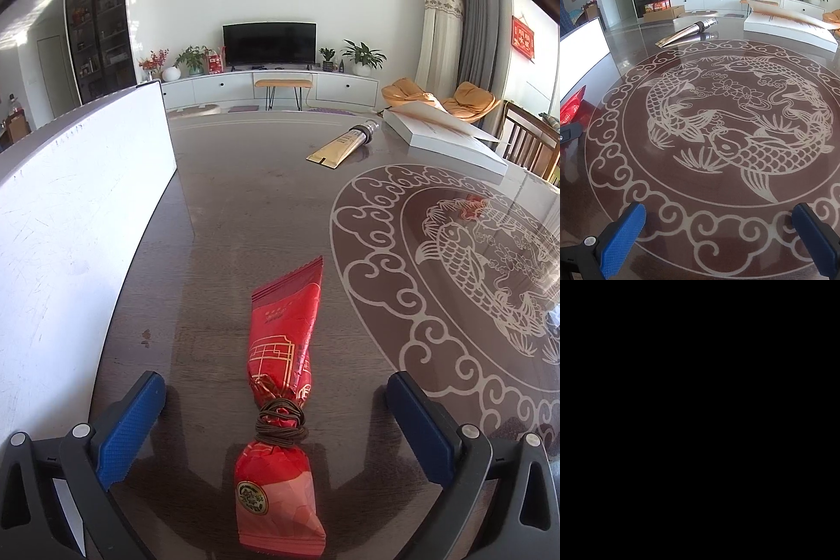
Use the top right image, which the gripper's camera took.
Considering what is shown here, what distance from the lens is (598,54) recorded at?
1.053ft

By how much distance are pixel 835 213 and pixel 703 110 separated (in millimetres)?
153

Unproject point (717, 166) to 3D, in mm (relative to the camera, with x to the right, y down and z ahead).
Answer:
(13, 20, 134)

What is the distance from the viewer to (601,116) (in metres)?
0.20

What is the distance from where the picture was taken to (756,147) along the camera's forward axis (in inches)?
5.48

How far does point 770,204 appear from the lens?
0.359 ft

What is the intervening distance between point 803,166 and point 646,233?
132 millimetres

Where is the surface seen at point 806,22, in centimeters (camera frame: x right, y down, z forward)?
(24.8, -29.9, 29.8)

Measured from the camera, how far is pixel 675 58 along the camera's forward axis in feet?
0.84

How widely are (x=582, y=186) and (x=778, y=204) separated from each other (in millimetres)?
176

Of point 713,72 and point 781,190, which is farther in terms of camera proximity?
point 713,72

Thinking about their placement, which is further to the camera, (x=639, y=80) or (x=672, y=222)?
(x=639, y=80)

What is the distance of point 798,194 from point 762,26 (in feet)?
1.11

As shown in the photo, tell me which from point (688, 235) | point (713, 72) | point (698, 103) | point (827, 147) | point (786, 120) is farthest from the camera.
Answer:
point (713, 72)

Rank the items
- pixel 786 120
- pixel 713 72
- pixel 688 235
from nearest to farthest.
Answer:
pixel 688 235, pixel 786 120, pixel 713 72

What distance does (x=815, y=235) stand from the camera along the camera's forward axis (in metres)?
0.07

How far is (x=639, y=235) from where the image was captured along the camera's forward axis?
108mm

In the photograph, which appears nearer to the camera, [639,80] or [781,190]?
[781,190]

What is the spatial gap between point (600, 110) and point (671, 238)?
187 mm

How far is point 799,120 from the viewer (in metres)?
0.15

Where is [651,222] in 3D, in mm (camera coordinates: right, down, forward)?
(-37, 59, 114)

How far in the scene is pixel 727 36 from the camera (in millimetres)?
297

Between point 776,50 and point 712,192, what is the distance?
0.26 meters
